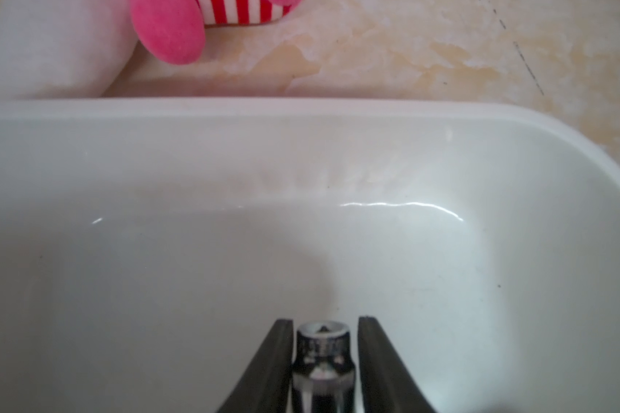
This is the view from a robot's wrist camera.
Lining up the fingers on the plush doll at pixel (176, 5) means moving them 63 mm to the left and 108 mm up.
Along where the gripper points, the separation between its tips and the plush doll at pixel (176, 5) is 65 mm.
